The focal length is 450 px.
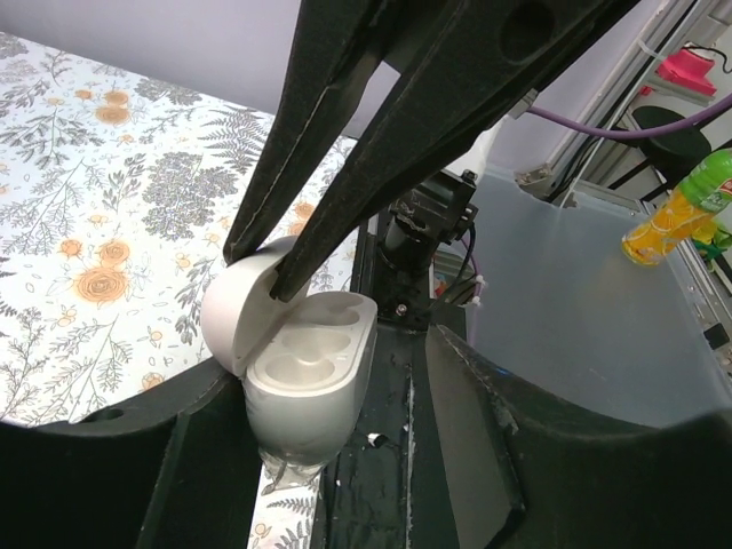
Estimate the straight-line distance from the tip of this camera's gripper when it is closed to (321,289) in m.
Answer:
0.341

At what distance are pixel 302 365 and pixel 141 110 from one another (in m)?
0.621

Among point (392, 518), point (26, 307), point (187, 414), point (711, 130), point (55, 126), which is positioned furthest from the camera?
point (711, 130)

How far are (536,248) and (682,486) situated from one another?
25.94 inches

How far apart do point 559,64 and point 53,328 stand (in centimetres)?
42.3

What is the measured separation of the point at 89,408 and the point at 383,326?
277 mm

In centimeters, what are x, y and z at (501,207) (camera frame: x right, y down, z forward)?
(22.3, -10.9, 69.0)

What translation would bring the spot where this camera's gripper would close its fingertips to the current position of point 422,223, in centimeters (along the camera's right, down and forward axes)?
(6.6, -7.2, 29.5)

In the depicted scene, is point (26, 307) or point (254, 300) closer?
point (254, 300)

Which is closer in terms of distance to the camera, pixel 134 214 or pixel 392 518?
pixel 392 518

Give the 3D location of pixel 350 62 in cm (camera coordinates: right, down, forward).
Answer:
(-0.1, -4.3, 8.9)

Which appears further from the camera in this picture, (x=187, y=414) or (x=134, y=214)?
(x=134, y=214)

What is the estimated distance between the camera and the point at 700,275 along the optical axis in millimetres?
715

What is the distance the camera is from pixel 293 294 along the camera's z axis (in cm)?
11.3

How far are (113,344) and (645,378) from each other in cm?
58.8

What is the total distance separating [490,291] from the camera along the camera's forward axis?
56.3cm

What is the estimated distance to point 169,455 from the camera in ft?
0.218

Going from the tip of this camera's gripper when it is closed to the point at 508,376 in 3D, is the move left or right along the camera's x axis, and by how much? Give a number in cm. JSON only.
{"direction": "right", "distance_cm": 3.5}

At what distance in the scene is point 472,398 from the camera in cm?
9.0

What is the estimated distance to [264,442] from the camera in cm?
9.5

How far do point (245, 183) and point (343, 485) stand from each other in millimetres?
373

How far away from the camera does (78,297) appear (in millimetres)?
404

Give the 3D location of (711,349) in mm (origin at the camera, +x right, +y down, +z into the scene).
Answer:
(492, 98, 614)

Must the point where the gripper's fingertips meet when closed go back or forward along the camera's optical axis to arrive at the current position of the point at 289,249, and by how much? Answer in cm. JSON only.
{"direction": "back", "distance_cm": 3.7}

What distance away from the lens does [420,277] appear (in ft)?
1.742

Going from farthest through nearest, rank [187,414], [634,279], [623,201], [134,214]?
1. [623,201]
2. [634,279]
3. [134,214]
4. [187,414]

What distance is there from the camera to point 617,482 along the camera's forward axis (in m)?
0.045
